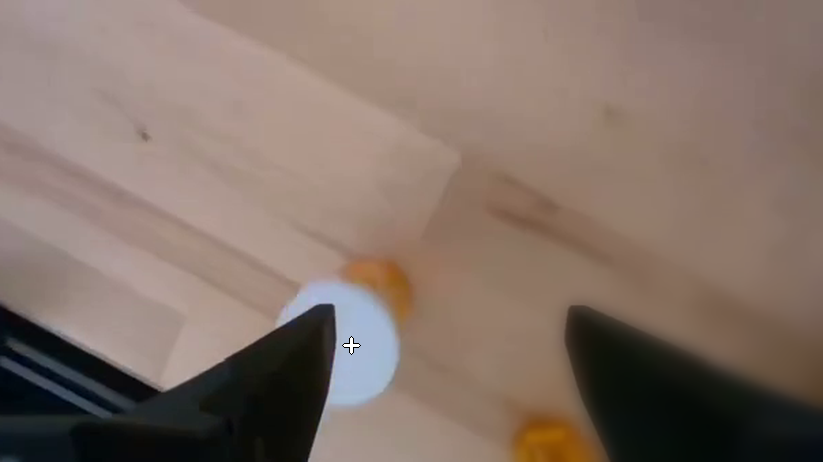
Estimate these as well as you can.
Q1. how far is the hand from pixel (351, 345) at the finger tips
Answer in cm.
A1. 6.6

